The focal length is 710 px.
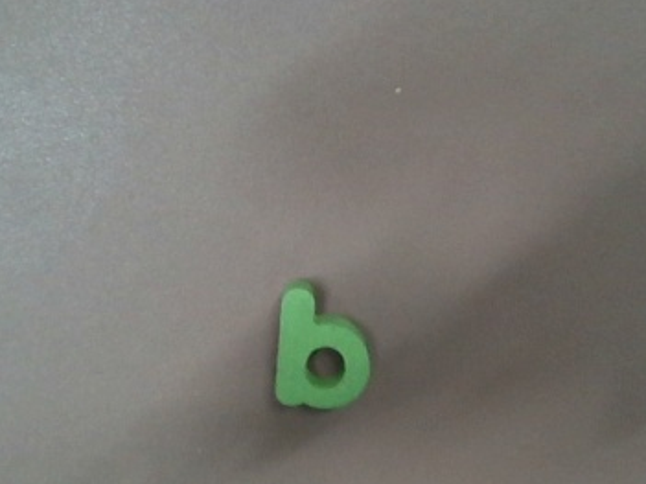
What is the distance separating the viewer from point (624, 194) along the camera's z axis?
0.590 ft

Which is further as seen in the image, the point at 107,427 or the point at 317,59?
the point at 107,427

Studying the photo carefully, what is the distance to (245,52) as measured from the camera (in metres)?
0.174

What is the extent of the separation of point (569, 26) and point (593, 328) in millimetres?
79

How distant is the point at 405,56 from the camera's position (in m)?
0.173

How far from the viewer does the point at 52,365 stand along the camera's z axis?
193 millimetres

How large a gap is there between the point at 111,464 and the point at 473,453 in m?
0.102

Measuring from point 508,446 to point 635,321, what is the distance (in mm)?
50

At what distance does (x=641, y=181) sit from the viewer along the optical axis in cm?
17.9

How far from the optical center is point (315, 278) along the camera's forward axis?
0.186 metres

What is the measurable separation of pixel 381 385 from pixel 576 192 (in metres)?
0.073

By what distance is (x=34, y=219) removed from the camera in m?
0.184

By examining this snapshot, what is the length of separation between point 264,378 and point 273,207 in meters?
0.047

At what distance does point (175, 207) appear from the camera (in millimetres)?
182

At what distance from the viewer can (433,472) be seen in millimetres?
198

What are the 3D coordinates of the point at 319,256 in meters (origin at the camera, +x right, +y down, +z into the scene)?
(-0.001, 0.004, 0.185)

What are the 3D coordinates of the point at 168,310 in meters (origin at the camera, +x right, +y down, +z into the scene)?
(-0.040, 0.018, 0.189)

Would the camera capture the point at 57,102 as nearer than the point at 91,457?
Yes

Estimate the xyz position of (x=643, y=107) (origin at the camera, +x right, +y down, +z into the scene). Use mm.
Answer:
(80, -34, 175)

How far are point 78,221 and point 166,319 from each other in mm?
33
